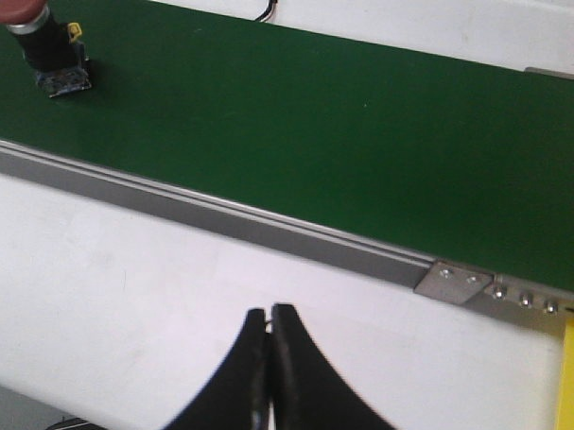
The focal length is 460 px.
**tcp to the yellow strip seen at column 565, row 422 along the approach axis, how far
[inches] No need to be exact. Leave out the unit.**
5

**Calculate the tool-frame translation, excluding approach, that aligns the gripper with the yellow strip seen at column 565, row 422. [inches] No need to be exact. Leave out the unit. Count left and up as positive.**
[-7, -5]

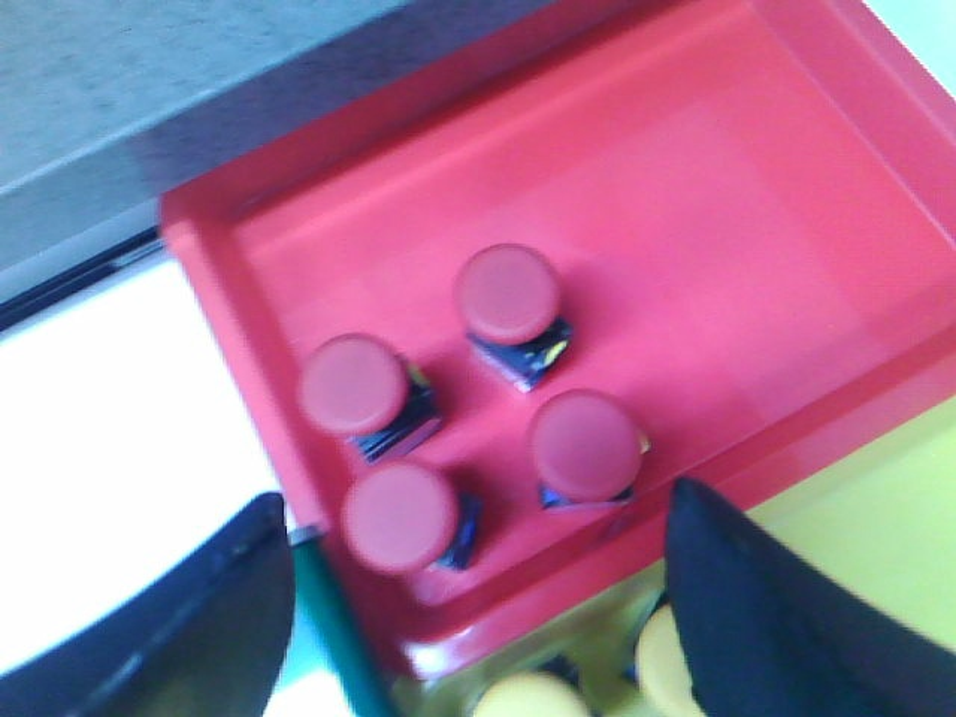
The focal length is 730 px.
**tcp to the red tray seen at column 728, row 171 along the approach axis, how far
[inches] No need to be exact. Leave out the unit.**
10

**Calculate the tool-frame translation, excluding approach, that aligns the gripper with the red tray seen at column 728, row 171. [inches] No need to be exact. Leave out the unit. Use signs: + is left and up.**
[-5, +1]

